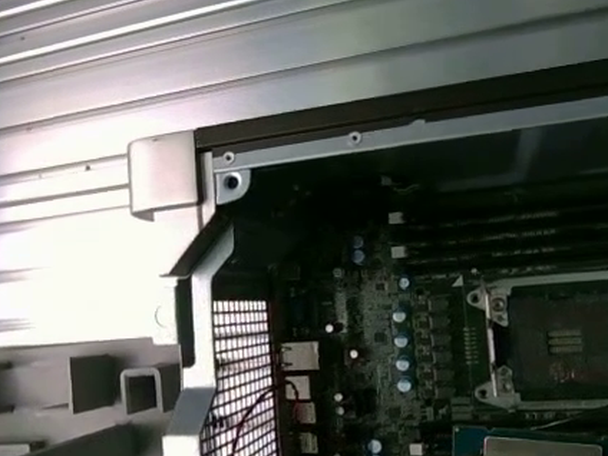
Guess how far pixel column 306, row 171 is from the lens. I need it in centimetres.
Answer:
22.7 cm.
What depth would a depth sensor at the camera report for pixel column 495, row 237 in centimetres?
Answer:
31.1 cm.
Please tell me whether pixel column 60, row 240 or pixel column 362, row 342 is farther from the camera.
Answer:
Pixel column 60, row 240.
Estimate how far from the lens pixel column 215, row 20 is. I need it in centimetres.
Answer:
41.3 cm.
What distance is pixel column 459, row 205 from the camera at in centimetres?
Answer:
32.0 cm.
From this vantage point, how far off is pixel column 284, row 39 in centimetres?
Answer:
39.3 cm.
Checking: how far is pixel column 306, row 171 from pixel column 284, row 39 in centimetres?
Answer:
19.6 cm.
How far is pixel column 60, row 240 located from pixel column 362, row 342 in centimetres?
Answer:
24.9 cm.
